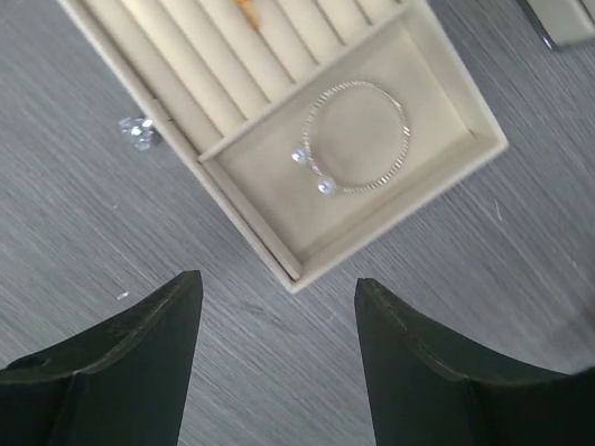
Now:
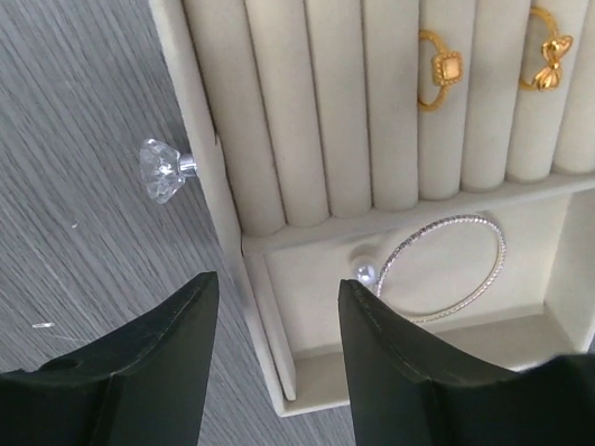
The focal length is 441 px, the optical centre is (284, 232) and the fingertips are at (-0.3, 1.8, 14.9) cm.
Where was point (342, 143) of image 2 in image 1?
[224, 70]
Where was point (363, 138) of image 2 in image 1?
[234, 61]
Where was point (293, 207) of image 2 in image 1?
[219, 124]
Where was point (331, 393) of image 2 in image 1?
[326, 258]
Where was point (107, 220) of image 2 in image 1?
[131, 194]
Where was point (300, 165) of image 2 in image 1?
[209, 95]
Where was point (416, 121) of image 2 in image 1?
[257, 35]
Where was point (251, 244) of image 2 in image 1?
[205, 157]
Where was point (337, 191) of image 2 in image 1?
[240, 101]
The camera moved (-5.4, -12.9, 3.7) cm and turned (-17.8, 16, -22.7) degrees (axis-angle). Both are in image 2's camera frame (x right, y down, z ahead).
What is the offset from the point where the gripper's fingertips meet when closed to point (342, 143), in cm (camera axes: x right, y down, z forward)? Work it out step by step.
Match in image 1: (224, 70)
Lens distortion: small
Corrected for the turn = (224, 70) rotated by (17.8, -16, 22.7) degrees = (187, -171)
Disparity in y = -171 - 143 = -314 px
Pixels from centre = -171 - 232 = -403 px
Depth = (focal length * move down - pixels from centre * move ahead) / disparity = (441 * (-12.9) - (-403) * 3.7) / (-314) = (-5688.9 - (-1491.1)) / (-314) = -4197.8 / (-314) = 13.4 cm
Right of the camera = (x - centre x) * depth / focal length = (342 - 284) * 13.4 / 441 = 1.8 cm
Down from the camera = (y - centre y) * depth / focal length = (143 - 232) * 13.4 / 441 = -2.7 cm
From the fingertips = (right, down, depth) - fingertips = (1.8, -2.7, 13.4) - (-0.3, 1.8, 14.9) = (2.1, -4.5, -1.5) cm
Would the fingertips close on that exact spot? no
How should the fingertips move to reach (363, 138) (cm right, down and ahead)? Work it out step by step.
Match in image 1: (234, 61)
Lens distortion: small
Corrected for the turn = (234, 61) rotated by (17.8, -16, 22.7) degrees = (204, -175)
Disparity in y = -175 - 138 = -313 px
Pixels from centre = -175 - 232 = -407 px
Depth = (focal length * move down - pixels from centre * move ahead) / disparity = (441 * (-12.9) - (-407) * 3.7) / (-313) = (-5688.9 - (-1505.9)) / (-313) = -4183 / (-313) = 13.4 cm
Right of the camera = (x - centre x) * depth / focal length = (363 - 284) * 13.4 / 441 = 2.4 cm
Down from the camera = (y - centre y) * depth / focal length = (138 - 232) * 13.4 / 441 = -2.9 cm
From the fingertips = (right, down, depth) - fingertips = (2.4, -2.9, 13.4) - (-0.3, 1.8, 14.9) = (2.7, -4.7, -1.5) cm
Would the fingertips close on that exact spot? no
